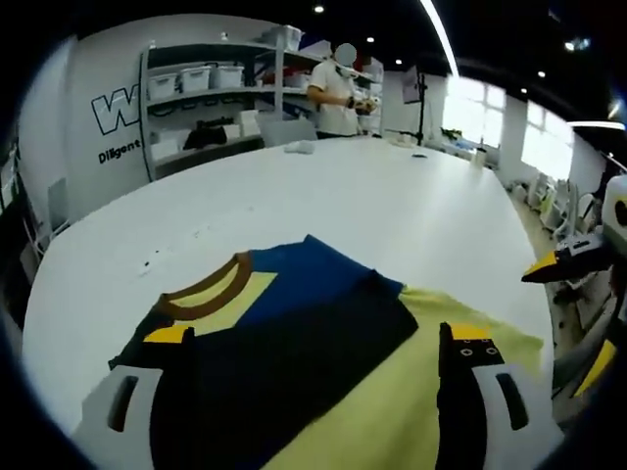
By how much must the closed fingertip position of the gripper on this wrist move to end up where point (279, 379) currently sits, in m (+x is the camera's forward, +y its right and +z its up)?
(0.016, -0.030, -0.070)

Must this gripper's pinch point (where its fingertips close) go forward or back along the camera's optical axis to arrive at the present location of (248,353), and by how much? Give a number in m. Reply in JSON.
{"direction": "forward", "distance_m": 0.034}

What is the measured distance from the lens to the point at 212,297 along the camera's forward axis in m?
0.211

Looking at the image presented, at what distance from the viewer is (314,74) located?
123.8cm

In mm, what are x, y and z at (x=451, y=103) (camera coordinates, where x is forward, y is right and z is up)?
(3579, 3290, 3268)

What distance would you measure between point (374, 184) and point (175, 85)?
6.550 feet

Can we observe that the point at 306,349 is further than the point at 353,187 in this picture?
No

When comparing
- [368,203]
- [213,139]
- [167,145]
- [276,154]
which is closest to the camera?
[368,203]

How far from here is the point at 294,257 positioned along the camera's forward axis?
27.7 centimetres

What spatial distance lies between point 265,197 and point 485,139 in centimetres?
545.5

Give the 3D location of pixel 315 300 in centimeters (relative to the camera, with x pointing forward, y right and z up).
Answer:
(21.7, -0.3, -7.0)

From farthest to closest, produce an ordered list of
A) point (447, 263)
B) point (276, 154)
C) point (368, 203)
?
point (276, 154) > point (368, 203) > point (447, 263)

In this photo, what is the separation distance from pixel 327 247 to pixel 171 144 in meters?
1.879

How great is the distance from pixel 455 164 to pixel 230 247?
1.316 m

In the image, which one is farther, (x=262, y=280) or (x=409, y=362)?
(x=262, y=280)

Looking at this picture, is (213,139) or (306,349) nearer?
(306,349)

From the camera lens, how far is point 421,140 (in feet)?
5.502

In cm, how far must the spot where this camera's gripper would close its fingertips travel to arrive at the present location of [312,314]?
8.2

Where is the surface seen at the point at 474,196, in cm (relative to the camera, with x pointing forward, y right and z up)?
(55.9, 53.8, 13.4)

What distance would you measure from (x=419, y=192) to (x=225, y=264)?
51.3cm

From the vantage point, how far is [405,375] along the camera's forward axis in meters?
0.143

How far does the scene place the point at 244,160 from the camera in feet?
2.616

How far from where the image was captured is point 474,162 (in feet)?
3.629

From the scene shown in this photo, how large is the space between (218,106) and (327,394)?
288.3 centimetres

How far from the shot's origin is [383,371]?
5.88 inches

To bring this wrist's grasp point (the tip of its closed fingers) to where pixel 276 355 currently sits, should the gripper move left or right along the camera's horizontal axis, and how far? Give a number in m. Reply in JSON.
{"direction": "left", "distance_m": 0.034}

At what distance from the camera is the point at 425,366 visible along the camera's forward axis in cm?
14.7
